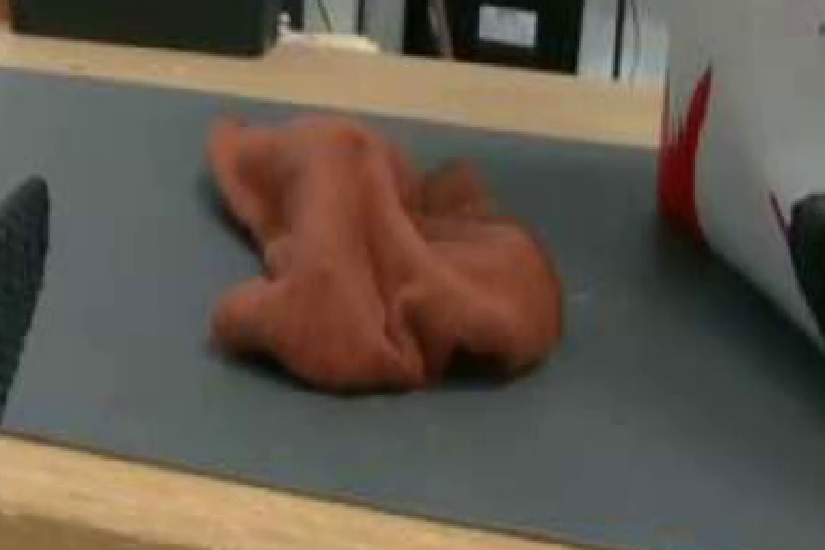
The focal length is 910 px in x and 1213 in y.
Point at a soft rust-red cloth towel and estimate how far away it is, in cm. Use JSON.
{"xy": [395, 271], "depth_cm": 30.2}
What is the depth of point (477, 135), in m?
0.61
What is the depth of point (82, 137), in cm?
52.5
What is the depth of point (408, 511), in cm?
23.3
